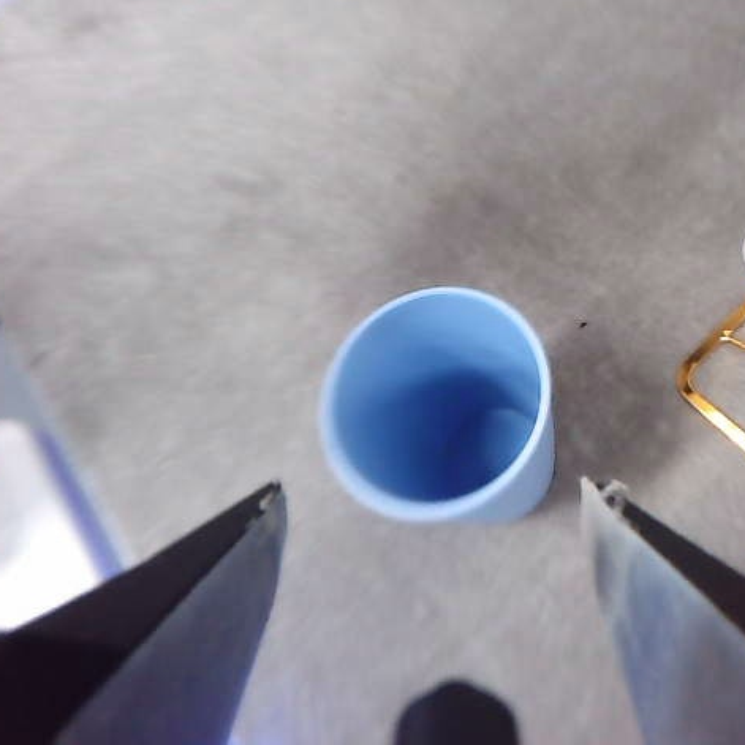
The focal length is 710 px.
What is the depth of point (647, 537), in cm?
10.8
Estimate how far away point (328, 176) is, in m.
0.43
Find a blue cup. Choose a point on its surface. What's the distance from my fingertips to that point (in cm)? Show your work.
Where the fingertips would meet: pixel (446, 500), depth ≈ 13.4 cm
Blue cup: pixel (437, 424), depth ≈ 33.1 cm
Ahead = object depth − fingertip depth = 33.1 − 13.4 = 19.7 cm
Right of the fingertips ≈ -0.5 cm
Down from the fingertips ≈ 0.3 cm
Total distance = √(ahead² + right² + down²) = √(19.7² + (-0.5)² + 0.3²) = 19.7 cm
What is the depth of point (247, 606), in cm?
10.8
